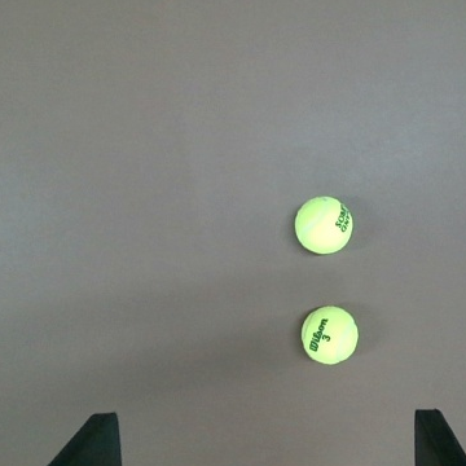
How much reach is still needed along the approach axis to get level with the tennis ball seen at 325,219? [cm] 40.7
The tennis ball seen at 325,219: lateral and vertical shift needed to align the TCP? [cm] right by 4.2; up by 3.3
